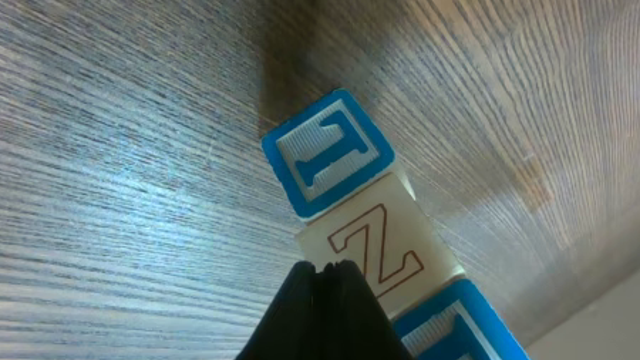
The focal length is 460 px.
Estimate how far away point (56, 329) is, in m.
0.15
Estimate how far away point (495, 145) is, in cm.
20.9
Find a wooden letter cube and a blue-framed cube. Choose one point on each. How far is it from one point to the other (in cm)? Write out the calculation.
Wooden letter cube: at (376, 232), depth: about 10.7 cm
Blue-framed cube: at (329, 152), depth: about 12.0 cm
Gap across the image: about 2.1 cm
Depth gap = 12.0 - 10.7 = 1.3 cm
Straight-line distance = sqrt(gap across the image^2 + depth gap^2) = sqrt(2.1^2 + 1.3^2) = 2.5 cm
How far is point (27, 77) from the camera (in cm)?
9.0
